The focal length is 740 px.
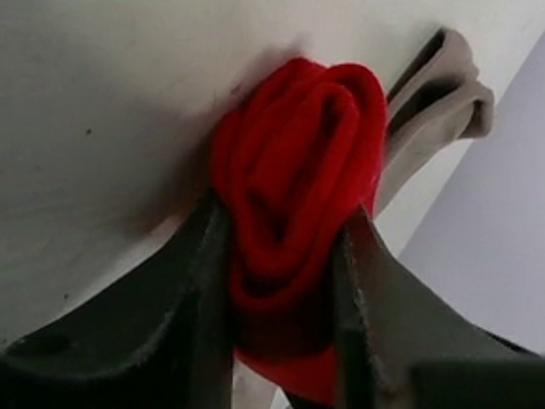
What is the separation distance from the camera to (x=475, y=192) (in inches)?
24.99

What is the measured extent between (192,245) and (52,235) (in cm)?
2.4

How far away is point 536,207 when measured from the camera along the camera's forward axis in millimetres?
616

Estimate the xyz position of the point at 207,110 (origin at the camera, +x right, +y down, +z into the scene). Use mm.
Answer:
(-12, -18, 138)

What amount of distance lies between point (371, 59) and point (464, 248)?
1.540 feet

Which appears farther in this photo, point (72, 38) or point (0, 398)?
point (72, 38)

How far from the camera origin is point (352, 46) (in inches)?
7.33

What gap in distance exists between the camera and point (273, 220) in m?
0.14

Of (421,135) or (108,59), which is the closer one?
(108,59)

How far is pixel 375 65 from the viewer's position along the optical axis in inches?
8.39

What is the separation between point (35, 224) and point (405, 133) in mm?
160

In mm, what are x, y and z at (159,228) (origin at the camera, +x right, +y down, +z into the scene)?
(-23, 4, 154)

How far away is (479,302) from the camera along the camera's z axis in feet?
2.13

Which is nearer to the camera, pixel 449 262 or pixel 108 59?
pixel 108 59

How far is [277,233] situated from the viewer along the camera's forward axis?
0.14 metres

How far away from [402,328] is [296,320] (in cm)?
4.9

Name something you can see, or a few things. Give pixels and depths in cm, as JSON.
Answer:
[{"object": "red sock", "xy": [294, 158], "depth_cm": 13.7}]

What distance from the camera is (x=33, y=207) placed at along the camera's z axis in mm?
110
